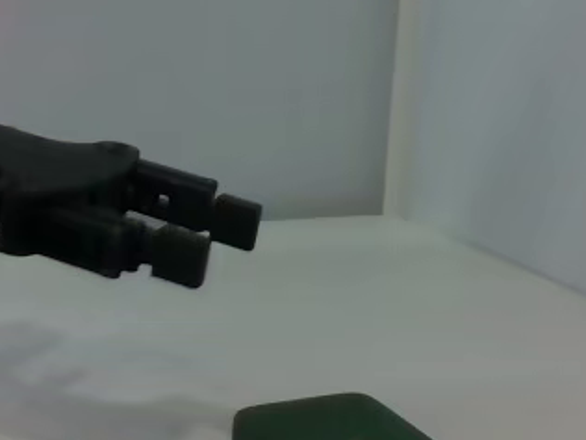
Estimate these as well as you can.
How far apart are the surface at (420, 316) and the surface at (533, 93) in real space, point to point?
203 mm
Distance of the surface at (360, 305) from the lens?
761 mm
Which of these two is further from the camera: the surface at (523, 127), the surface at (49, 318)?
The surface at (523, 127)
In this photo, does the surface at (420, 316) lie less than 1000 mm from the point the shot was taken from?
Yes
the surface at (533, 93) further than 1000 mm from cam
No
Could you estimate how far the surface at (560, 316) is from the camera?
777 mm
